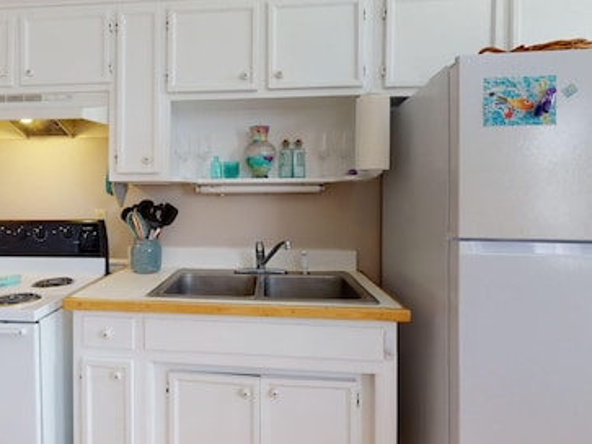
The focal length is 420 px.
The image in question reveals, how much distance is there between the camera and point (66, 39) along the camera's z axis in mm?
1706

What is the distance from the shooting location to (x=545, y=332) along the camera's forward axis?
1.33 m

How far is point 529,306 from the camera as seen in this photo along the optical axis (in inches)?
52.3

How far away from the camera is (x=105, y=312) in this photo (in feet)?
4.81

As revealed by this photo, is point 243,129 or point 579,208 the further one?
point 243,129

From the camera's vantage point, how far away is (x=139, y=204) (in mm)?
1989

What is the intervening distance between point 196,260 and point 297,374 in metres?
0.86

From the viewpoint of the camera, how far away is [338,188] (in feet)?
7.19

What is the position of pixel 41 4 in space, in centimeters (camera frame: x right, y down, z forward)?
(-115, -99, 168)

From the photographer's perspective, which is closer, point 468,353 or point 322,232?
point 468,353

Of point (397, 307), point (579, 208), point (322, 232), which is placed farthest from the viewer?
point (322, 232)

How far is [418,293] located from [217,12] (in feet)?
4.61

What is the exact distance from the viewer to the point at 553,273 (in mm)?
1324

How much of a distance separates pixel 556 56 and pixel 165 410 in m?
1.67

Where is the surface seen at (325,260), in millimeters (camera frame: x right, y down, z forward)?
(123, 189, 2191)

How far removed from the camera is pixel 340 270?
7.17 feet

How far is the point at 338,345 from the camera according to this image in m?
1.53

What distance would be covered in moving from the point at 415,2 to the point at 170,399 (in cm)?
185

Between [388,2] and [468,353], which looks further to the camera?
[388,2]

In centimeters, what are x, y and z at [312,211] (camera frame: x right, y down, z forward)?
(6, -6, 219)

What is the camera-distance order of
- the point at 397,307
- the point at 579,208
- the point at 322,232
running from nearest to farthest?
the point at 579,208
the point at 397,307
the point at 322,232

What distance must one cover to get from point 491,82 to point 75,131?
1.80m

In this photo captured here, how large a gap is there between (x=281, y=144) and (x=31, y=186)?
1367 mm
